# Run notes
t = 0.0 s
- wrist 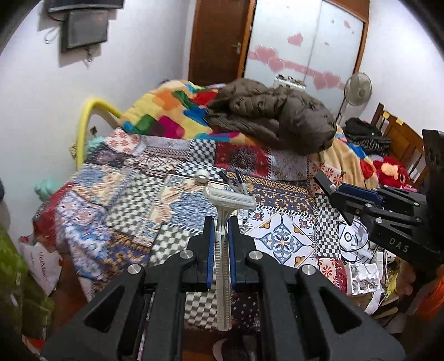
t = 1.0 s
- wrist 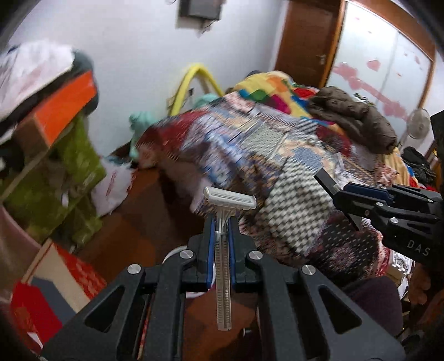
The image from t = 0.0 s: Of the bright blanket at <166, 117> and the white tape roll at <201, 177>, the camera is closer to the white tape roll.
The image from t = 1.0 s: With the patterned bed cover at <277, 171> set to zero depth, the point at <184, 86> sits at seventy-one centimetres.
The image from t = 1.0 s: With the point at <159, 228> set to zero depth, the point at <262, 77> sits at twelve centimetres.
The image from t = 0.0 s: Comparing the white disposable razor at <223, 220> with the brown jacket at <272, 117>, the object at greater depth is the brown jacket.
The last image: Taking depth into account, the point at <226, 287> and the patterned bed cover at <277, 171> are forty-one centimetres apart.
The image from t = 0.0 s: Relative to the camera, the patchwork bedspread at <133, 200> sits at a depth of forty-three centimetres.
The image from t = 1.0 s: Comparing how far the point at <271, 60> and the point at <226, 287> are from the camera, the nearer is the point at <226, 287>.
